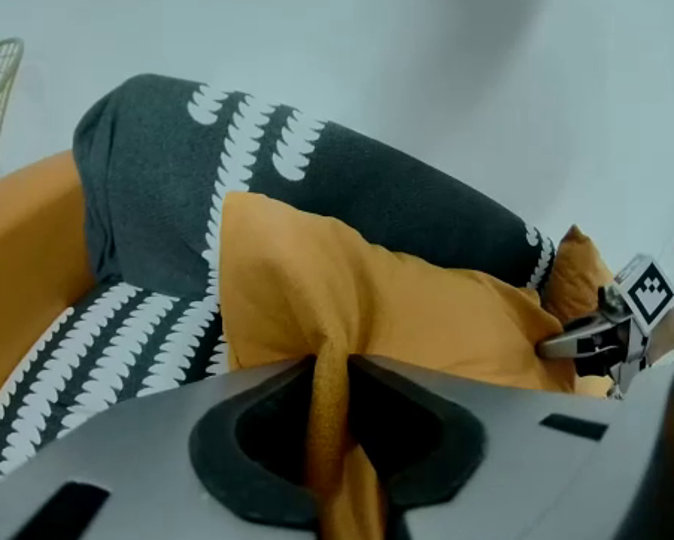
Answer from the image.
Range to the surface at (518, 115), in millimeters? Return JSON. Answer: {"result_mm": 265}
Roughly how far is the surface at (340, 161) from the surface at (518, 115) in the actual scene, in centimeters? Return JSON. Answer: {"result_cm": 32.4}
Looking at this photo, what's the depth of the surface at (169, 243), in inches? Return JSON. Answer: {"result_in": 10.7}
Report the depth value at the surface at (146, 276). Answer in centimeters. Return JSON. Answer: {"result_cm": 28.7}
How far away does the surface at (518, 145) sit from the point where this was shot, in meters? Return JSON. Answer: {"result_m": 0.296}
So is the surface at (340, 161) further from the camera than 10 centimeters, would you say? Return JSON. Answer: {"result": true}
